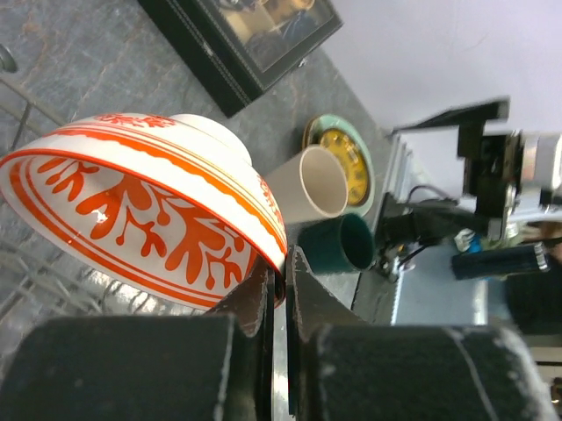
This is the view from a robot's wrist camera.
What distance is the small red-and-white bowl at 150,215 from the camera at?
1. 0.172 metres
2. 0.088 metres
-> 1
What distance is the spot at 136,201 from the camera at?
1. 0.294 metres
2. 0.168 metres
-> 2
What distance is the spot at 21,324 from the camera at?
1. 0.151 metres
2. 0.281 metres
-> 2
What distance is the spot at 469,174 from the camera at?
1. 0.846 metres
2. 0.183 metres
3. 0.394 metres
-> 3
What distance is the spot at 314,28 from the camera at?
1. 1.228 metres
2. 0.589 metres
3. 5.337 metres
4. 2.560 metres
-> 2
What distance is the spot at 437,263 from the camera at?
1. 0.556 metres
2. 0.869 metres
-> 2
